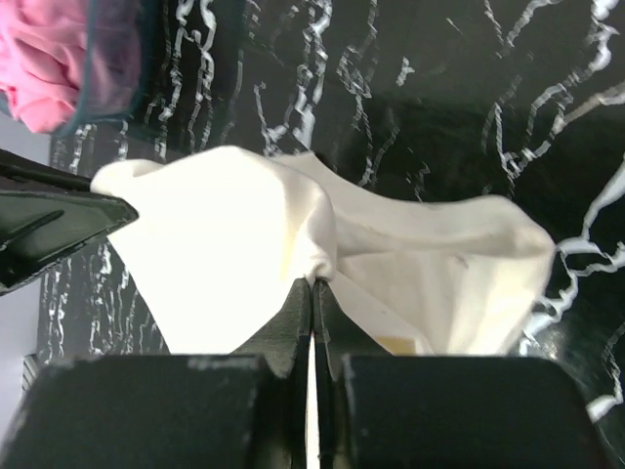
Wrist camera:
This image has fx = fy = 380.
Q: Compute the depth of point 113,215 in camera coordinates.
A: 0.212 m
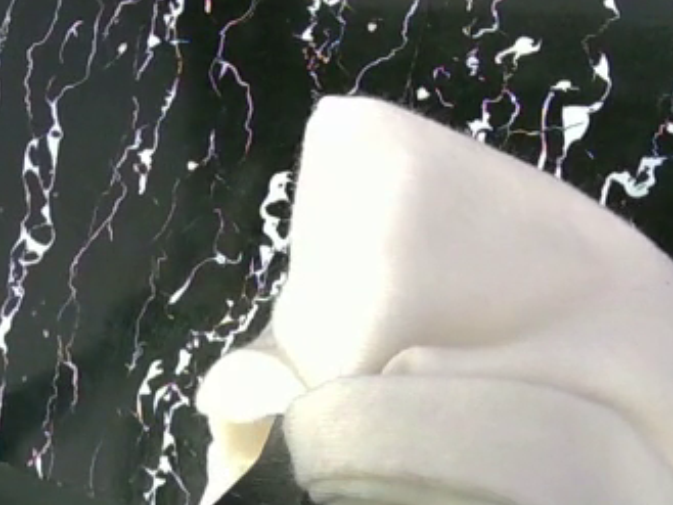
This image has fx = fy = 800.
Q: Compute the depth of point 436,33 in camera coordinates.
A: 0.428 m
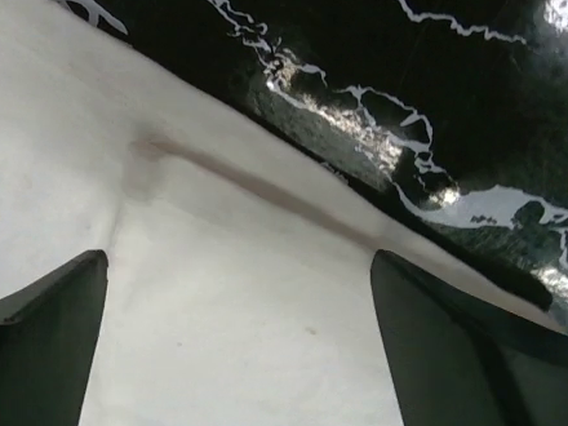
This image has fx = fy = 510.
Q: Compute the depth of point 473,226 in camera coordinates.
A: 0.150 m
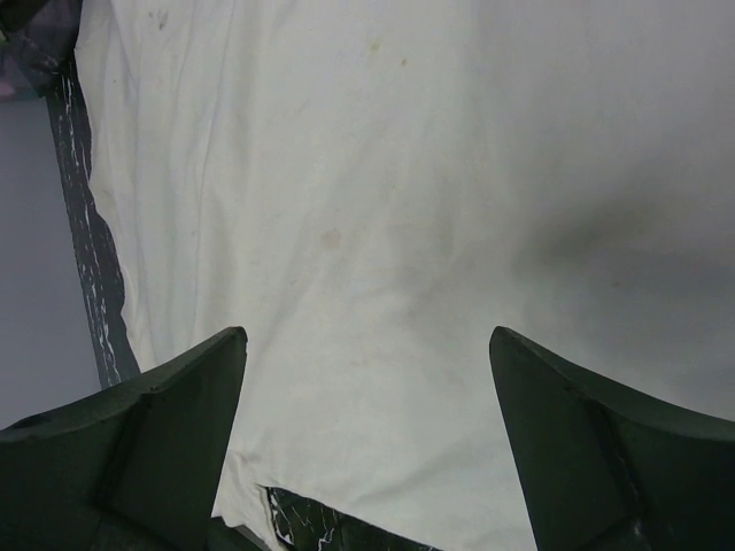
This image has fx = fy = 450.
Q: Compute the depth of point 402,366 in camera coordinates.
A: 0.220 m
